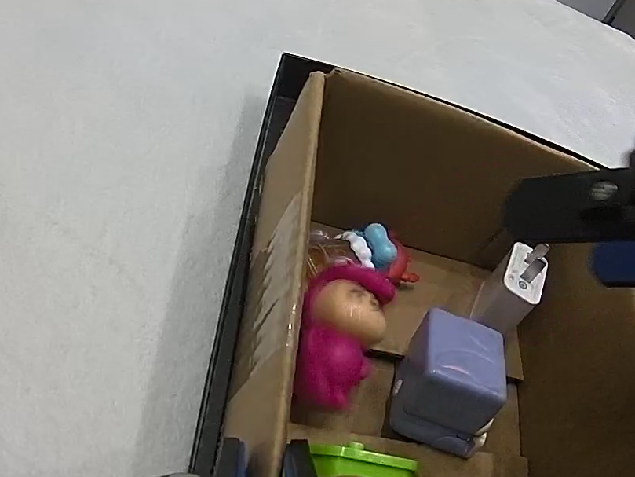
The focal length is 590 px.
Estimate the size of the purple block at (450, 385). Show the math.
Real size ≈ 5.6 cm
Opposite edges: (428, 444), (475, 323)
Size in pixels = √((475 − 428)² + (444 − 323)²) = 130 px
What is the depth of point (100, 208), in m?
0.284
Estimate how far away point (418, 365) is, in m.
0.229
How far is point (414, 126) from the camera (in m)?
0.236
